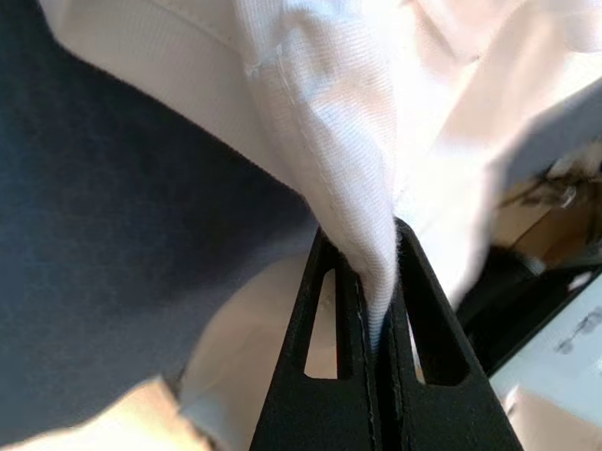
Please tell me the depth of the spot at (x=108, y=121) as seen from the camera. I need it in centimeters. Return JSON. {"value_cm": 13.0}
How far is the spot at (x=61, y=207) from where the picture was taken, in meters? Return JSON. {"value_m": 0.134}
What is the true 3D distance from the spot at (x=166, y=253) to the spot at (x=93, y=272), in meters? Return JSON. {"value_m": 0.023}
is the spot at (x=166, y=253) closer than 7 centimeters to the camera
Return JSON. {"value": false}
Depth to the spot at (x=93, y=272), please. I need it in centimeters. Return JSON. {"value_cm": 14.9}
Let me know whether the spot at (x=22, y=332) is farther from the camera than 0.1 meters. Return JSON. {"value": true}
